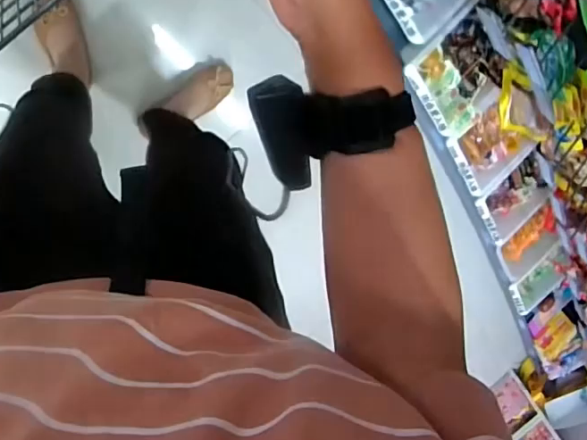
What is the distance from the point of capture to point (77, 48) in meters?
1.02

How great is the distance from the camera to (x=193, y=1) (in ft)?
3.77

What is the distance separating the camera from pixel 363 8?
31.1 centimetres

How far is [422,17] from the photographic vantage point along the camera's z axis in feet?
3.77

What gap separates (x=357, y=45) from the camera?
315 mm
